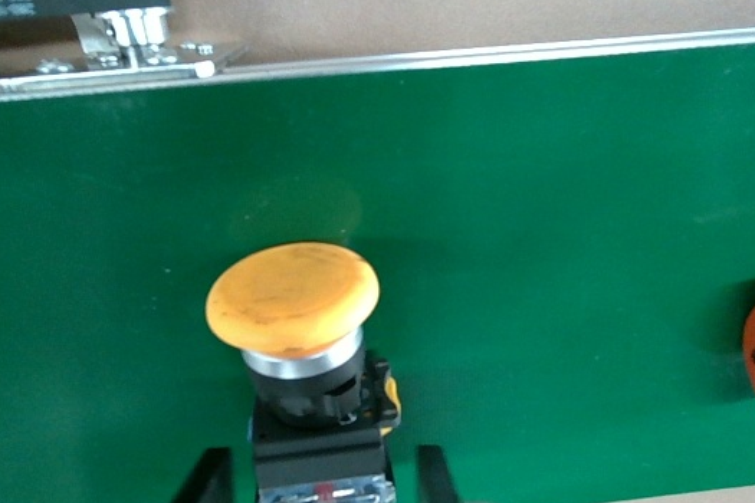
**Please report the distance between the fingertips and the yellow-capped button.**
6.8 cm

